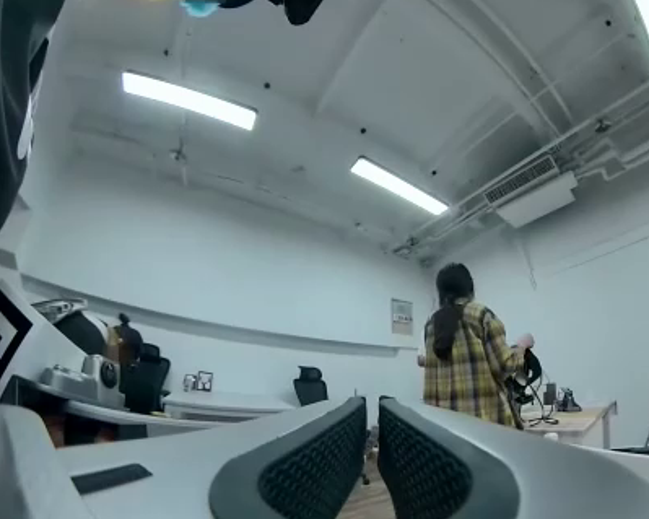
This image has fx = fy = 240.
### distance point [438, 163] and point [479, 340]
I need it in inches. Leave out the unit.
96

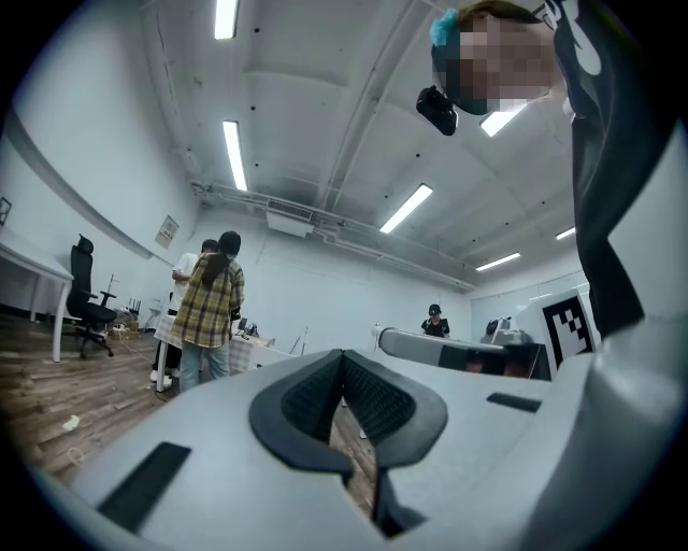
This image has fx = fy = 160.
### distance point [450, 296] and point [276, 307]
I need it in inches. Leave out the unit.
197

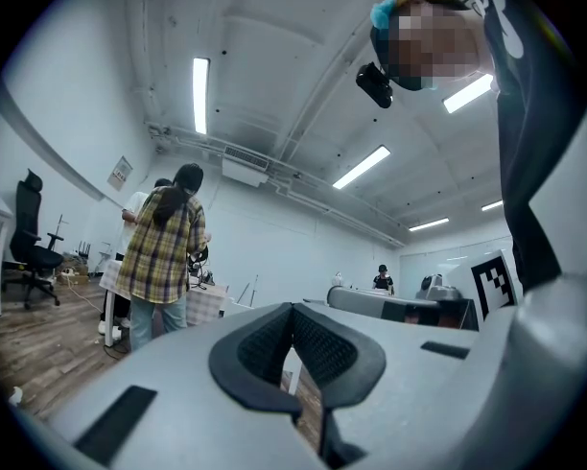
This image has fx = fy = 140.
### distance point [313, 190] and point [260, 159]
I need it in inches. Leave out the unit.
66

